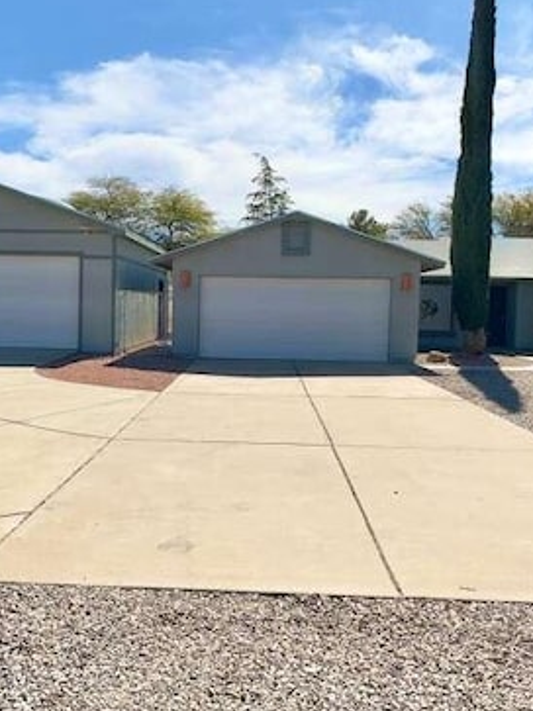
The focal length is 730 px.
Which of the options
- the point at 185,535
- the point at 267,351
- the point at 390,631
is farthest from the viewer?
the point at 267,351

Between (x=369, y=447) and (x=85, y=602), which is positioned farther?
(x=369, y=447)

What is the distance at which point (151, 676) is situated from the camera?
10.2ft

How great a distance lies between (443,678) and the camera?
3.19 meters

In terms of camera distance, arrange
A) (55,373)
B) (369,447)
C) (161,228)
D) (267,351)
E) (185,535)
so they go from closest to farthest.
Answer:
(185,535)
(369,447)
(55,373)
(267,351)
(161,228)

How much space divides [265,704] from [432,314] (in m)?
19.1

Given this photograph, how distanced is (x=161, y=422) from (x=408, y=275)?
9303 mm

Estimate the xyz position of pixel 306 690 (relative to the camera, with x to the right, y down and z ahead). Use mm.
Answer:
(157, 1379, 3067)

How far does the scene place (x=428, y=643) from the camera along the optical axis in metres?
3.51

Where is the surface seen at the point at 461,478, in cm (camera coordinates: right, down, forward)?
(170, 108, 658)

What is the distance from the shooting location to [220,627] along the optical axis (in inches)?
142

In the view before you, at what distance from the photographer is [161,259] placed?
55.9 feet

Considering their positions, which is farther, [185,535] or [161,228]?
[161,228]

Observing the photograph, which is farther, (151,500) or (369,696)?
(151,500)

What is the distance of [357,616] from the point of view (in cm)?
377

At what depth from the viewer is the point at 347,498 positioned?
19.2 ft

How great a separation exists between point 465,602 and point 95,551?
7.13 ft

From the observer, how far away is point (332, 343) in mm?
16853

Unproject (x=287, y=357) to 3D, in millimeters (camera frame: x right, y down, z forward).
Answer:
(429, 37, 16873)

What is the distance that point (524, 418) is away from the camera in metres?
10.1

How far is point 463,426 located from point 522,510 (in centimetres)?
368

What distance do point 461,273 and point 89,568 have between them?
16704 millimetres

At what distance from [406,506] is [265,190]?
44548mm
